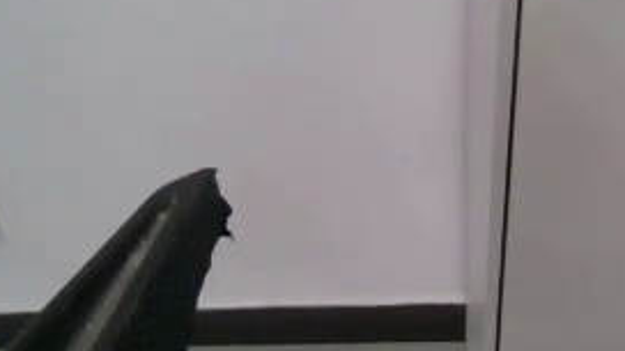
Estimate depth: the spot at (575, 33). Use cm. roughly 43.8 cm
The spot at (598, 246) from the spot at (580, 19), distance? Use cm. roughly 19.7 cm
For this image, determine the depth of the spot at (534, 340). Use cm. roughly 62.6 cm
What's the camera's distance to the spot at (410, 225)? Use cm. roughly 94.5 cm
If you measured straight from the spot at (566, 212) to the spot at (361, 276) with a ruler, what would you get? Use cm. roughly 50.7 cm
